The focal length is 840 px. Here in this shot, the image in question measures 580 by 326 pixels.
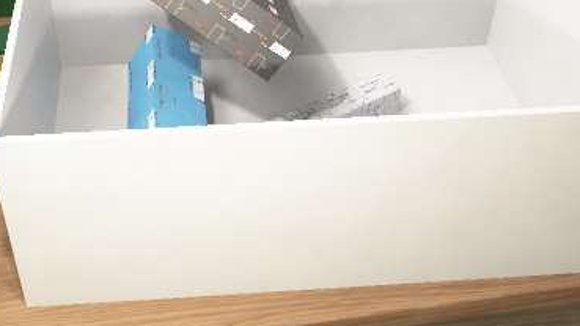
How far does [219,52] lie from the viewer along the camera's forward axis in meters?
1.13

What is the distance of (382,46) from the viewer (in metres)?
1.16

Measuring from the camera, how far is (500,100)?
109.9 cm

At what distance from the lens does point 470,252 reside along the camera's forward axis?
85.8cm

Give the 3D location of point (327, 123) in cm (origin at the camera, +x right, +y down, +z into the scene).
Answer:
(3.2, -3.4, 71.6)

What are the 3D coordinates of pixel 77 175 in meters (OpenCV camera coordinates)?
(-0.184, 0.011, 0.716)

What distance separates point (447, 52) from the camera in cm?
116.9

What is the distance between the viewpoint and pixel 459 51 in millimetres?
1173

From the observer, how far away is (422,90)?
1106mm

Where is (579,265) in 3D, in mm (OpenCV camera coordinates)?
(291, 102, 894)

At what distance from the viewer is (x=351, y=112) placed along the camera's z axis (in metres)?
1.01

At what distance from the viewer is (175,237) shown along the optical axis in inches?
30.96
